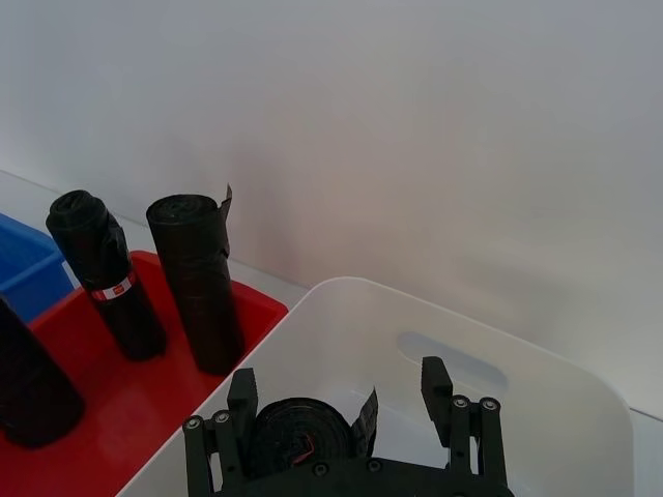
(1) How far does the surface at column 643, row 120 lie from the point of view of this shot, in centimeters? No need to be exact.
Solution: 22
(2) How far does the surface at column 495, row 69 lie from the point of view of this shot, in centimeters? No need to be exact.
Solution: 24
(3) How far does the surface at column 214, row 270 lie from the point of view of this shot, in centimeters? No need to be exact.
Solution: 29
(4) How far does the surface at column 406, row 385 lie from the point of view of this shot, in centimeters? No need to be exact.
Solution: 32
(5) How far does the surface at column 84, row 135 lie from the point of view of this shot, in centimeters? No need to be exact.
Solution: 48
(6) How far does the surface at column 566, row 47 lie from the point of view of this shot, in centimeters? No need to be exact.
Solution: 21
